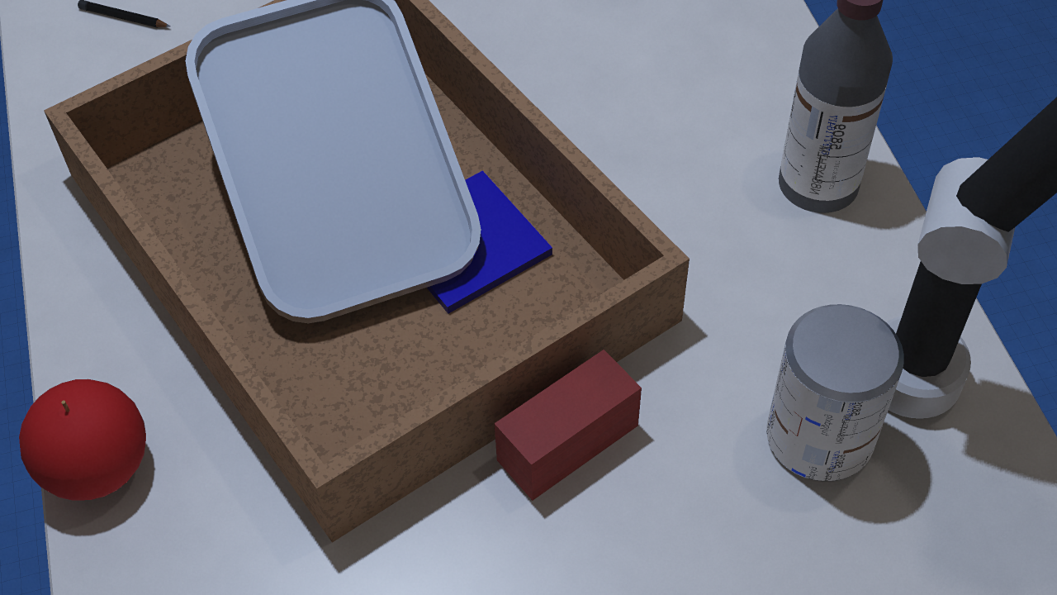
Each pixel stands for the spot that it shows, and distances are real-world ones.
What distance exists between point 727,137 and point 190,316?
1.484 ft

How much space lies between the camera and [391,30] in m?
1.095

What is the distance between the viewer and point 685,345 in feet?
3.384

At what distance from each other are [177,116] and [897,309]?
1.915ft

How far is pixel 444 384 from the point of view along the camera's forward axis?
1011 millimetres

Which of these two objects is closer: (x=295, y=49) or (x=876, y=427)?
(x=876, y=427)

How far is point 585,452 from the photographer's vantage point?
3.159 feet

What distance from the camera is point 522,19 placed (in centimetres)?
123.3

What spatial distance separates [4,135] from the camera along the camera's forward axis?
2145 mm

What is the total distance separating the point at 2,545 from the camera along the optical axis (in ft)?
5.724

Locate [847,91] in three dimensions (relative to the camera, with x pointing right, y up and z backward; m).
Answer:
(0.223, 0.144, -0.993)

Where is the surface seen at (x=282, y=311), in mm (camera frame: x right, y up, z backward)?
(-175, -10, -1015)

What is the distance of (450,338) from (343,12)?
0.269m

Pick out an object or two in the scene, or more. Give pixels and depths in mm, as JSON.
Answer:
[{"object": "pencil", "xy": [121, 14], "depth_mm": 1235}, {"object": "tray", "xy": [332, 154], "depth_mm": 1064}]

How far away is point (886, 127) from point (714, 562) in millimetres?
1331

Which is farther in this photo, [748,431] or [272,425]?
[748,431]

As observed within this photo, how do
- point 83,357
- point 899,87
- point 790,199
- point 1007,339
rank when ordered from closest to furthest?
point 83,357
point 790,199
point 1007,339
point 899,87

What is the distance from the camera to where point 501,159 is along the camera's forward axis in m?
1.135
